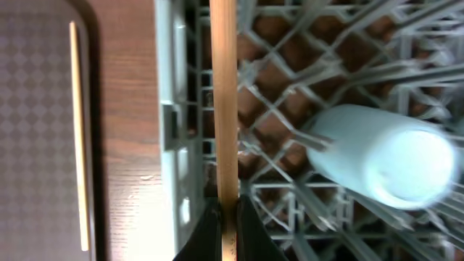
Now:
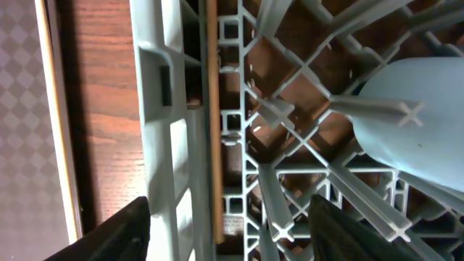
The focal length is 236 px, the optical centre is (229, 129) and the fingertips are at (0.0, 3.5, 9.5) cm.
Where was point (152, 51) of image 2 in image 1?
[169, 105]
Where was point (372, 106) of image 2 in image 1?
[311, 140]
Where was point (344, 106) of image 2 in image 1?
[299, 138]
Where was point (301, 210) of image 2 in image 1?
[272, 217]
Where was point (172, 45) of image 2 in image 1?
[180, 96]
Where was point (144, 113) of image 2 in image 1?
[164, 146]
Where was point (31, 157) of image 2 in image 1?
[55, 189]
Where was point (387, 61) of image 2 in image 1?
[331, 105]
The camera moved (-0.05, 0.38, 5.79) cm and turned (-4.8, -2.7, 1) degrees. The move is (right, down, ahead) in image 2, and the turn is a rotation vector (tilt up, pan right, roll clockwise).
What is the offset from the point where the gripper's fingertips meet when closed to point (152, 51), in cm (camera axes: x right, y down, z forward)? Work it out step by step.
Match in image 1: (169, 105)
Lens distortion: small
With the camera's turn undone = (169, 105) rotated by (4.8, 2.7, -1) degrees = (179, 86)
Disparity in y = 86 - 51 = 35 px
Pixels from centre = 86 - 129 = -43 px
Depth = (focal length × move down - pixels from centre × move ahead) / disparity = (236 × 0.38 - (-43) × 5.79) / 35 = (89.68 - (-248.97)) / 35 = 338.65 / 35 = 9.7 cm
Right of the camera = (x - centre x) × depth / focal length = (152 - 229) × 9.7 / 236 = -3.2 cm
Down from the camera = (y - centre y) × depth / focal length = (51 - 129) × 9.7 / 236 = -3.2 cm
Offset = (right, down, depth) - fingertips = (-3.2, -3.2, 9.7) - (0.0, 3.5, 9.5) = (-3.2, -6.7, 0.2) cm
Would closing now pinch that exact spot? no
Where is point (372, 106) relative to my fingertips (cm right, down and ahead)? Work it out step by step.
Match in image 1: (311, 140)
Lens distortion: small
With the camera's turn undone = (311, 140) rotated by (4.8, 2.7, -1) degrees = (324, 119)
Disparity in x = 324 - 372 = -48 px
Pixels from centre = 324 - 229 = 95 px
Depth = (focal length × move right - pixels from centre × move ahead) / disparity = (236 × (-0.05) - 95 × 5.79) / (-48) = (-11.8 - 550.05) / (-48) = -561.85 / (-48) = 11.7 cm
Right of the camera = (x - centre x) × depth / focal length = (372 - 229) × 11.7 / 236 = 7.1 cm
Down from the camera = (y - centre y) × depth / focal length = (106 - 129) × 11.7 / 236 = -1.1 cm
Offset = (right, down, depth) - fingertips = (7.1, -1.1, 11.7) - (0.0, 3.5, 9.5) = (7.1, -4.6, 2.2) cm
Would closing now pinch that exact spot? no
